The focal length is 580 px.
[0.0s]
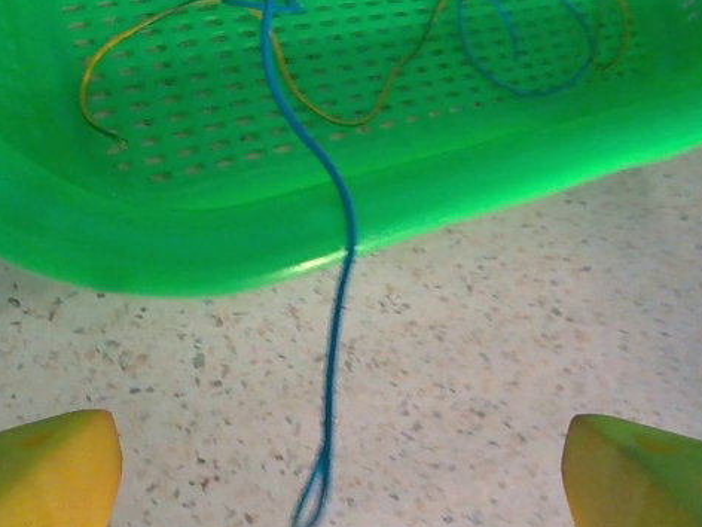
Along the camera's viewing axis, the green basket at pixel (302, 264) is 0.111m out.
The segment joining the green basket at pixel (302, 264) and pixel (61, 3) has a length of 0.151m.
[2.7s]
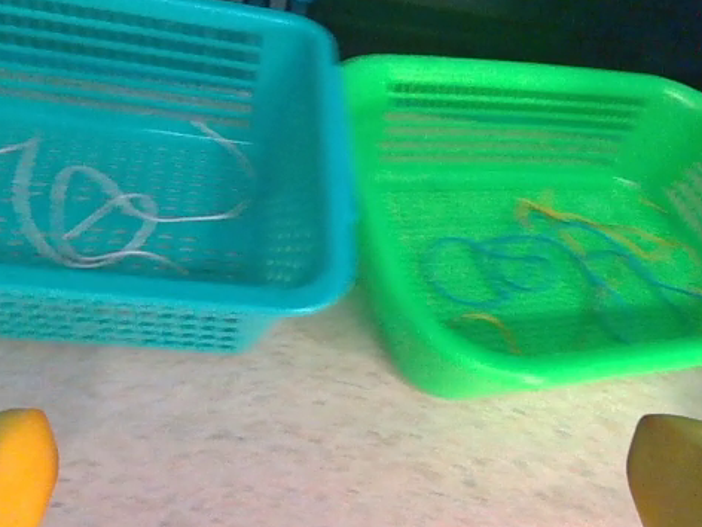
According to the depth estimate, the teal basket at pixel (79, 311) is 0.279m from the camera.
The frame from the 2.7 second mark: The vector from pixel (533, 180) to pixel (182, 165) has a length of 0.304m.
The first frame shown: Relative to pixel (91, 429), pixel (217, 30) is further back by 0.127m.
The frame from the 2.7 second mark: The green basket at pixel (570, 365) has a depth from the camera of 0.281m.
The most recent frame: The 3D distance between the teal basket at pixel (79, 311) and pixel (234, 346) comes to 0.087m.
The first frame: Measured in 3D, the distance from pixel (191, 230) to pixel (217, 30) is 0.135m.
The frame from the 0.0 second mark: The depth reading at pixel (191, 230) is 0.107m.
